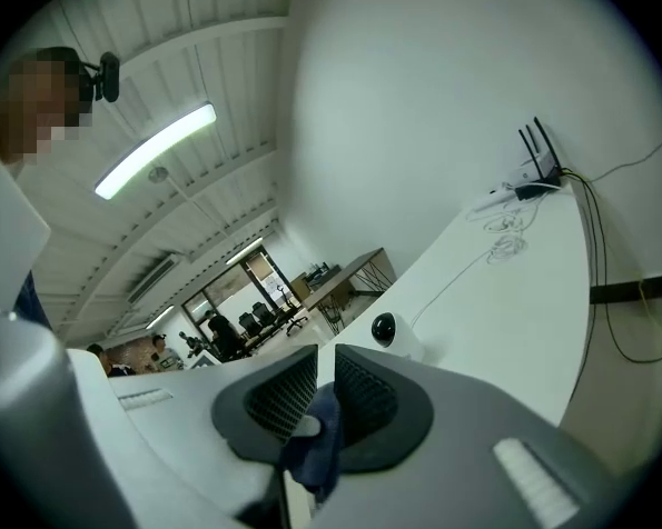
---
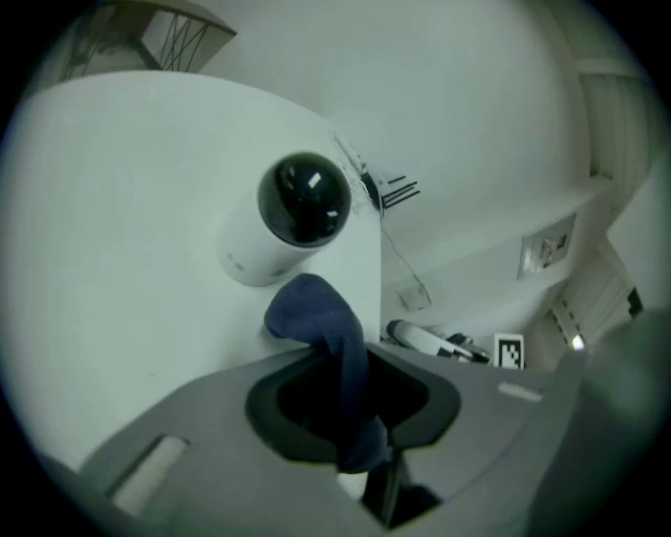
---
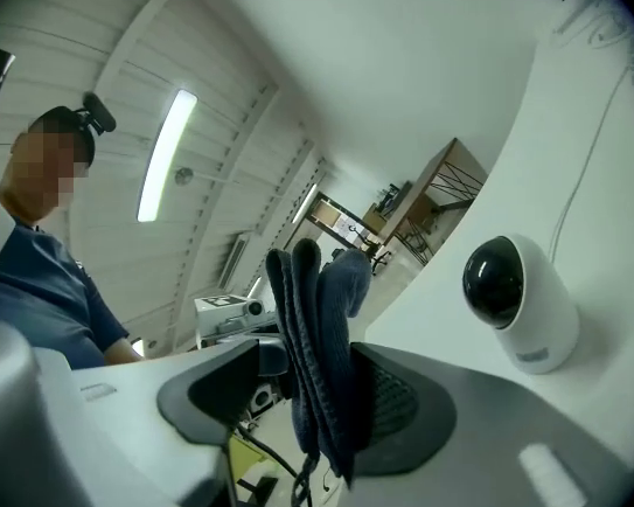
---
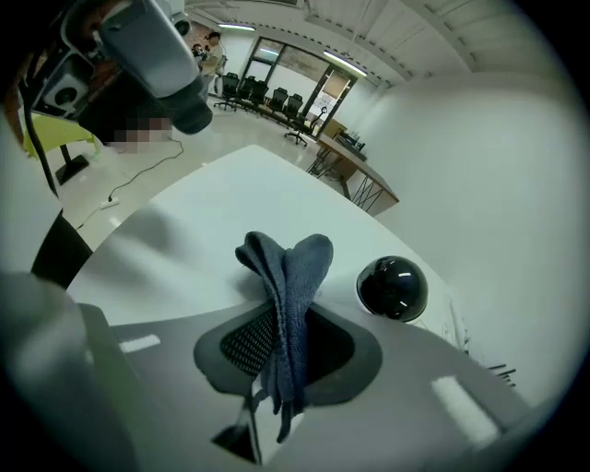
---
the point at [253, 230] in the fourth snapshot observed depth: 0.2 m
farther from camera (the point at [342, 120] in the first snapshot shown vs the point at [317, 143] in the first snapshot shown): the point at [317, 143] in the first snapshot shown
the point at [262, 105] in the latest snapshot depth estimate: 3.4 m
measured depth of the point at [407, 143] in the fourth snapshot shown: 1.3 m
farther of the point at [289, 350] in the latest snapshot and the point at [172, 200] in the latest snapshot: the point at [172, 200] in the latest snapshot
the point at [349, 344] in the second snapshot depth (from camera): 0.1 m
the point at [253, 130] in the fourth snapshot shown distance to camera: 2.5 m
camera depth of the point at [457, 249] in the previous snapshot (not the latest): 0.3 m
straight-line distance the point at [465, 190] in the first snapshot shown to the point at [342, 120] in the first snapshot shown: 1.0 m
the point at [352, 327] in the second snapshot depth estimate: 0.1 m
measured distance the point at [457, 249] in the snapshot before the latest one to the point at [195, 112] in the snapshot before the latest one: 2.2 m
